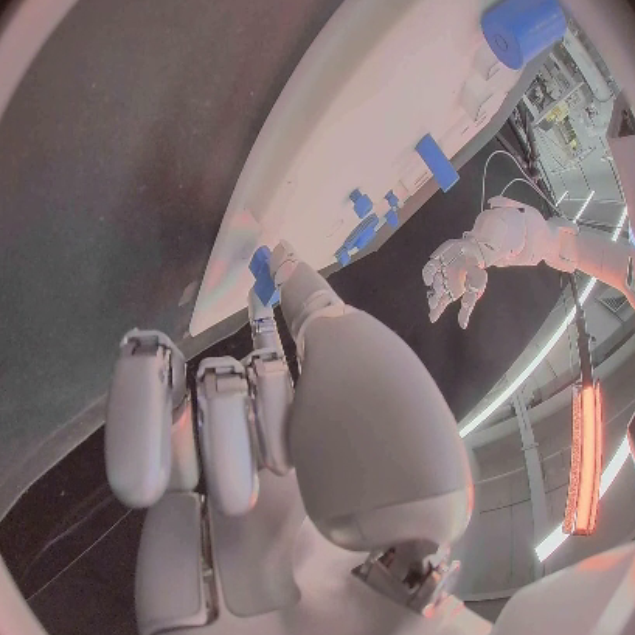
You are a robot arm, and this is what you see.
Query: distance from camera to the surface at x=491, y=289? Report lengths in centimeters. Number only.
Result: 99.9
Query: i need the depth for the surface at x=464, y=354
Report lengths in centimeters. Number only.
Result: 109.3
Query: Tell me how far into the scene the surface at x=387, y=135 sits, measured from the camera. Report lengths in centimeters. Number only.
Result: 9.7
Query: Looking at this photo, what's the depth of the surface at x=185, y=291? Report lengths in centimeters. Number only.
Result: 11.5
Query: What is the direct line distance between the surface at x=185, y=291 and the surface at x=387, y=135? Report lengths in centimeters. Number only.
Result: 14.0
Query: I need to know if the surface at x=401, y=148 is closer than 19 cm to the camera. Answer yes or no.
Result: yes
